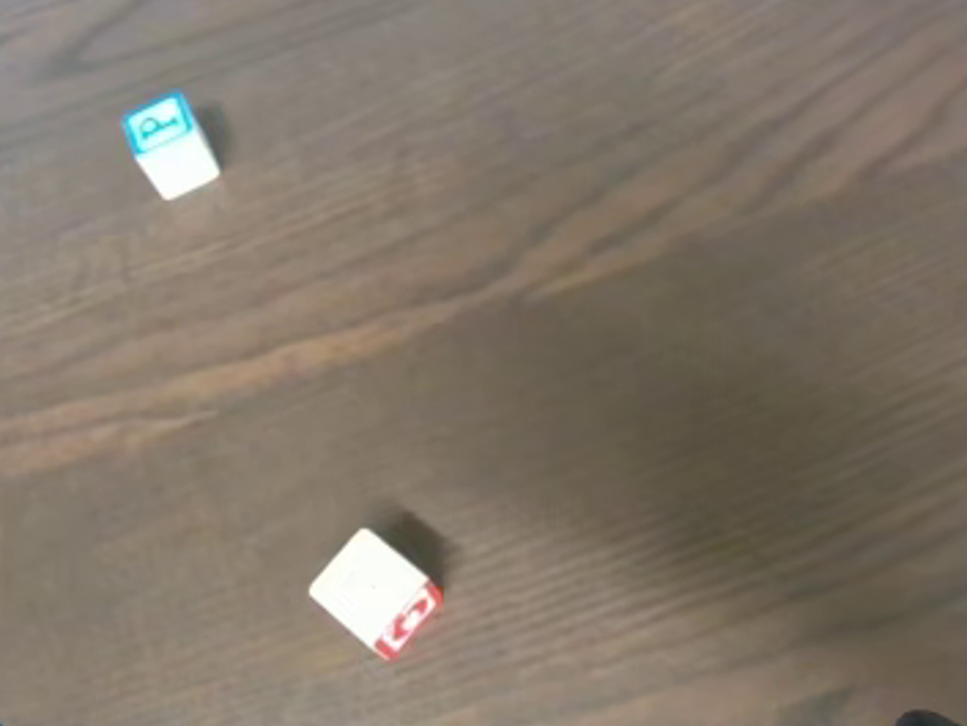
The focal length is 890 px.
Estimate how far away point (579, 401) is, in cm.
34.5
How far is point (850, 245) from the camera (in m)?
0.35
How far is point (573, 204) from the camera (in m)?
0.38
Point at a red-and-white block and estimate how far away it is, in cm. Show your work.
Position in the image: (373, 590)
Opposite edges: (334, 557), (417, 629)
Apparent span = sqrt((417 - 334)^2 + (629 - 557)^2) = 110 px
Real span ≈ 3.8 cm
Distance = focal length * real span / apparent span = 890 * 3.8 / 110 = 30.7 cm
